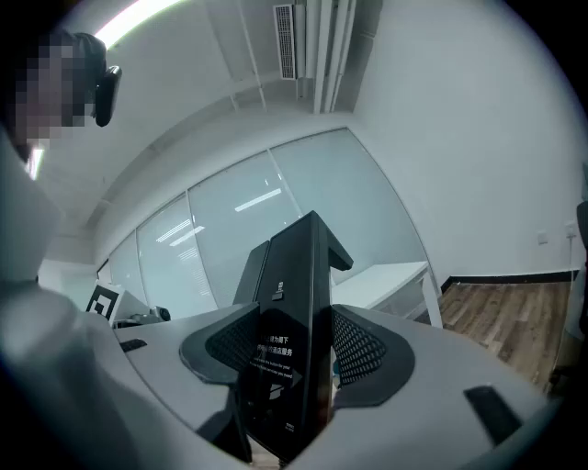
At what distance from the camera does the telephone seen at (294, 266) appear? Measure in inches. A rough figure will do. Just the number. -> 5
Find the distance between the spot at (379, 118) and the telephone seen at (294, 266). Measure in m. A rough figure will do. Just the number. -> 1.90
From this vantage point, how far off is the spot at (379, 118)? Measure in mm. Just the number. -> 1119
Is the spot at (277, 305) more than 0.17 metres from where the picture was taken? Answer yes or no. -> No.
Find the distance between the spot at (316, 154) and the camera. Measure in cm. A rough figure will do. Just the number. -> 137
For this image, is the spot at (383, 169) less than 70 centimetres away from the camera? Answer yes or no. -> No.
